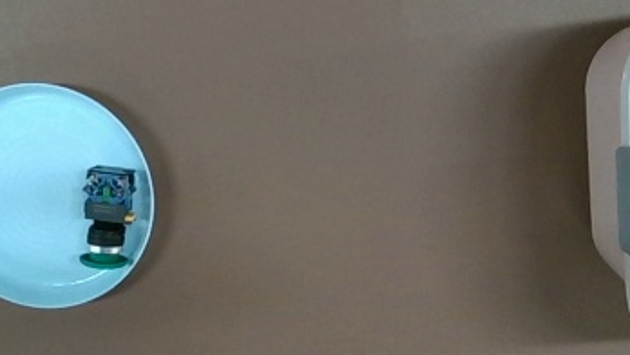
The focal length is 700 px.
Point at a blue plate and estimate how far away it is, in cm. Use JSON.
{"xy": [15, 156], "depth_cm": 57.0}
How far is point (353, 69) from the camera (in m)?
0.544
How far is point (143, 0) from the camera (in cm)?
54.5
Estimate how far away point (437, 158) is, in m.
0.552
